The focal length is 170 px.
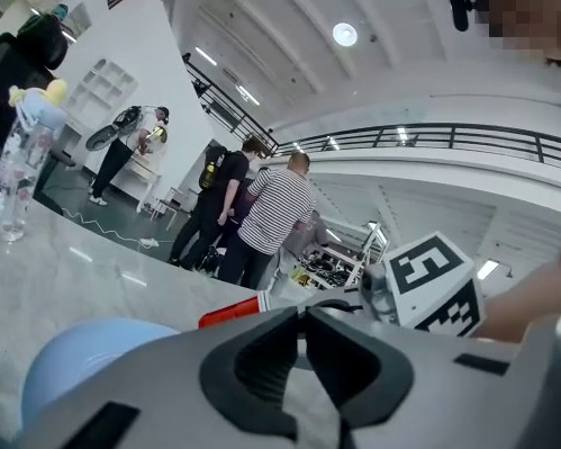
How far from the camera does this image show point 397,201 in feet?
9.16

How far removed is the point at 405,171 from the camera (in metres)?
1.79

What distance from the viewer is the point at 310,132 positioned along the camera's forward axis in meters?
7.15

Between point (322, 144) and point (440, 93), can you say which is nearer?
point (440, 93)

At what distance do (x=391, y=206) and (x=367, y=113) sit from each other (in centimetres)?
390.8

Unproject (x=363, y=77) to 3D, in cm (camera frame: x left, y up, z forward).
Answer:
(-241.0, 455.7, 380.2)

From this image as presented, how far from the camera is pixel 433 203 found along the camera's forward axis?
7.055 ft

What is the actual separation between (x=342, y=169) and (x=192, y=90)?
3.44 m

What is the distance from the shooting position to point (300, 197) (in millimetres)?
1326

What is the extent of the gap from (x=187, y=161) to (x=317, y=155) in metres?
2.66

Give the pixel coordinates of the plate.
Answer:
(90, 355)

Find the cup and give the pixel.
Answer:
[231, 312]

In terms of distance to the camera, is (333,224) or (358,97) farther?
(358,97)

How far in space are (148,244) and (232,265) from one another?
1.41 meters

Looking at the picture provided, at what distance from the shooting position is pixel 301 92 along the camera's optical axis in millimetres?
5652

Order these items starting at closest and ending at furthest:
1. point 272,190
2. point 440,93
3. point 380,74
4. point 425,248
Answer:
1. point 425,248
2. point 272,190
3. point 440,93
4. point 380,74

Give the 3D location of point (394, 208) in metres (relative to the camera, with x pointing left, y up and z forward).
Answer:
(-2.355, 0.330, 3.057)

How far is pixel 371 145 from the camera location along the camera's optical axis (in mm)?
2899

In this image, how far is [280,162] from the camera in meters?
4.44
